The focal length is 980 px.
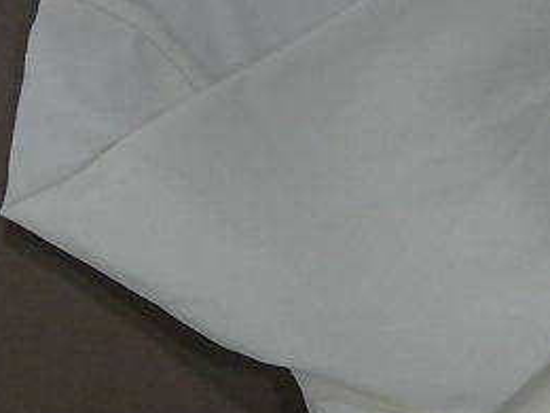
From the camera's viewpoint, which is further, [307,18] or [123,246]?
[307,18]

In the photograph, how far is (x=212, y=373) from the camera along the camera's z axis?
35.3cm

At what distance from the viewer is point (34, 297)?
0.35 meters

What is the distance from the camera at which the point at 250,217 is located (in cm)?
36.6

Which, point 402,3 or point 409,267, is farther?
point 402,3

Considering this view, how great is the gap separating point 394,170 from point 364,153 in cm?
1.3

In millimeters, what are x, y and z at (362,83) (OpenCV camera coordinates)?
(34, -48, 386)

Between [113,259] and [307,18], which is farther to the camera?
[307,18]

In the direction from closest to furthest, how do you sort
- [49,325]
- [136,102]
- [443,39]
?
1. [49,325]
2. [136,102]
3. [443,39]

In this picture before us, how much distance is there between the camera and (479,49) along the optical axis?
15.65 inches

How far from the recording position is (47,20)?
0.37 meters

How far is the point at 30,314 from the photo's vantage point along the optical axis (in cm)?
34.7

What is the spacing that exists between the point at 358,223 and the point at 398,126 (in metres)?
0.04

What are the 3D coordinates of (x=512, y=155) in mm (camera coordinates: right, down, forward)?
(90, -20, 387)

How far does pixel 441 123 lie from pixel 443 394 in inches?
4.00

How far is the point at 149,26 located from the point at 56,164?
6.7 centimetres

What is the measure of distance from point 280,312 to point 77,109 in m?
0.11

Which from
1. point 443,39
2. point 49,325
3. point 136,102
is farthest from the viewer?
point 443,39

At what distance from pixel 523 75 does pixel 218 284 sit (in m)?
0.15

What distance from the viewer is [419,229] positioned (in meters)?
0.37

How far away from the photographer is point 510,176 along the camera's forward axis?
385 mm

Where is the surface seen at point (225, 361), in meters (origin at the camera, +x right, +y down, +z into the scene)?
(-0.018, 0.054, 0.355)

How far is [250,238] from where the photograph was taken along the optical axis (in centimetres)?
36.4
